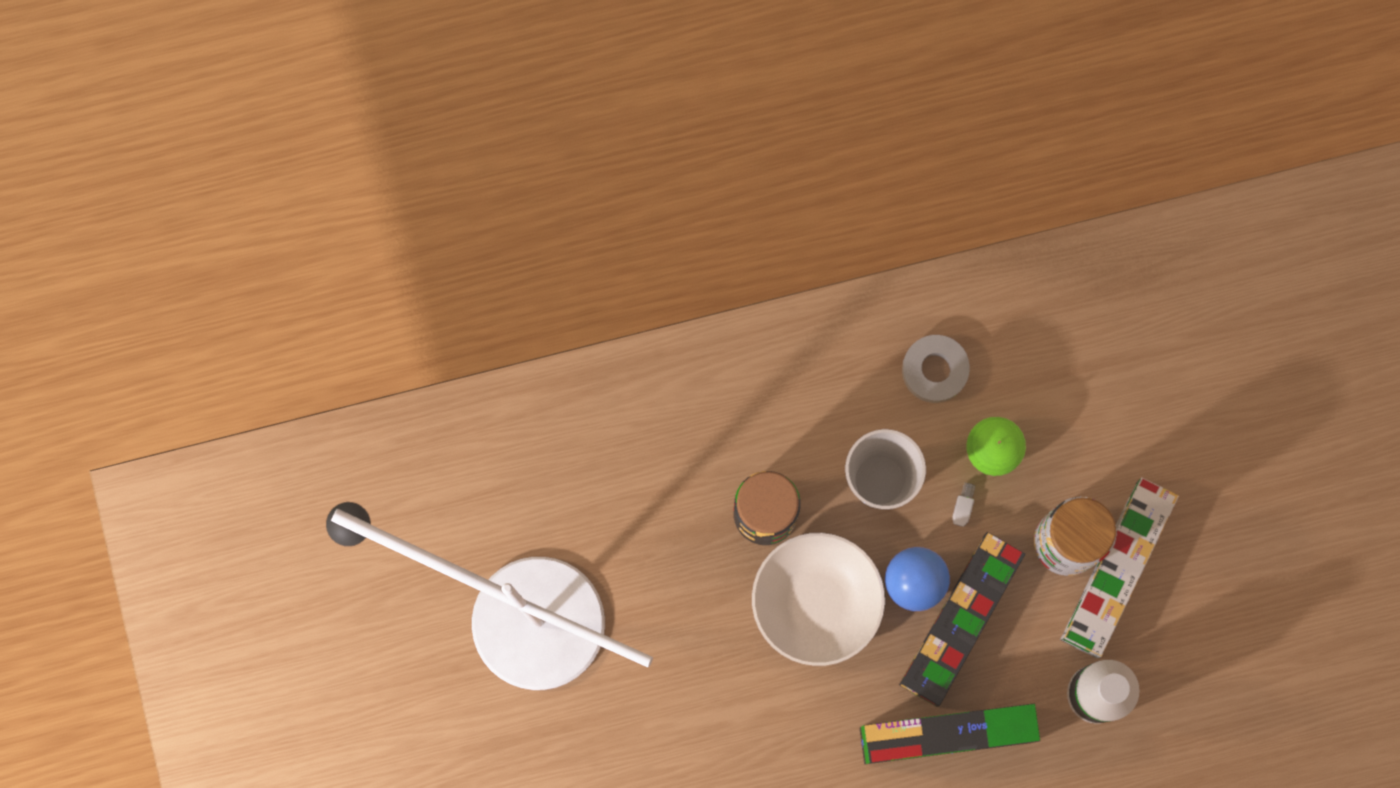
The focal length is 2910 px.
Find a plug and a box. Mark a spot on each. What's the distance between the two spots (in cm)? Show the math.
Plug: at (964, 505), depth ≈ 307.3 cm
Box: at (949, 733), depth ≈ 296.2 cm
Gap in the image plane ≈ 22.9 cm
Depth gap = 307.3 − 296.2 = 11.1 cm
Distance = √(gap in the image plane² + depth gap²) = √(22.9² + 11.1²) = 25.4 cm
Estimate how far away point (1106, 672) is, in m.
2.95
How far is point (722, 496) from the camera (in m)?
3.09
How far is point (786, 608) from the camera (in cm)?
306.6
